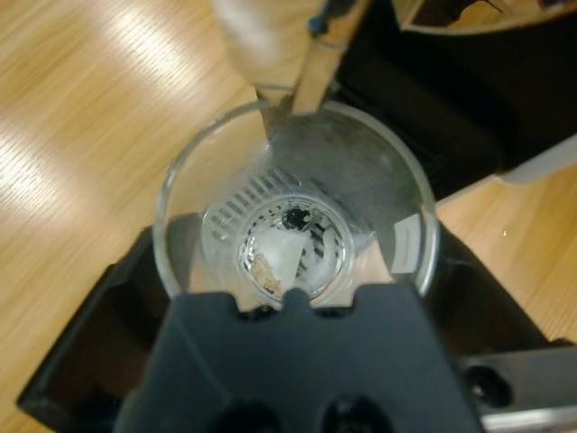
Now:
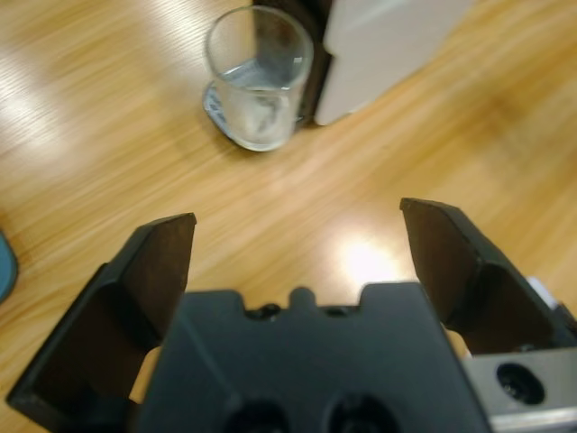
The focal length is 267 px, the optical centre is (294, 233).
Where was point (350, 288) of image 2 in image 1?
out of view
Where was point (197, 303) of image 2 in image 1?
on the gripper
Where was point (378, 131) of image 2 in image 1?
[484, 202]
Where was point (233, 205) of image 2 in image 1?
hidden
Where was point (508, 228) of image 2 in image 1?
out of view
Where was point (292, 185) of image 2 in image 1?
hidden
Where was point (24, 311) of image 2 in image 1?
out of view
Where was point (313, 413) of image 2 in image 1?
on the gripper
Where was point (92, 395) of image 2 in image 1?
on the gripper
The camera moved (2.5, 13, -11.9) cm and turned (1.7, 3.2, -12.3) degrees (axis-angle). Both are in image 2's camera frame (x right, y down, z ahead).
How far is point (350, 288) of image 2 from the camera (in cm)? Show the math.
Match in image 1: out of view, so can't triangulate
Depth: about 27.1 cm
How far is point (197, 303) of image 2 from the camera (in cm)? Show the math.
Match in image 1: it moves with the camera, so can't triangulate
Depth: about 5.7 cm
